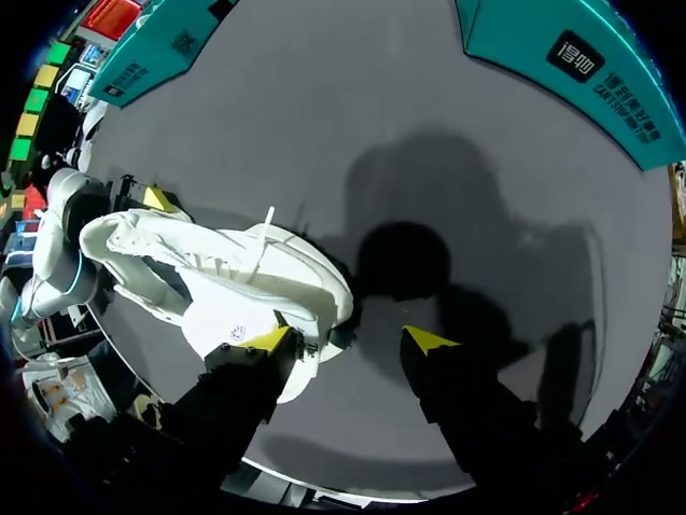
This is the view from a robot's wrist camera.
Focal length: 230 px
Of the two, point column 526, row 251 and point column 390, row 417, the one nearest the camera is point column 526, row 251.
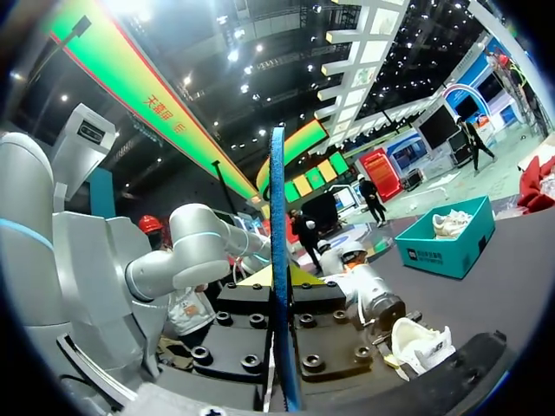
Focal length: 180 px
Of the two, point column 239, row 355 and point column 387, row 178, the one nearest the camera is point column 239, row 355.
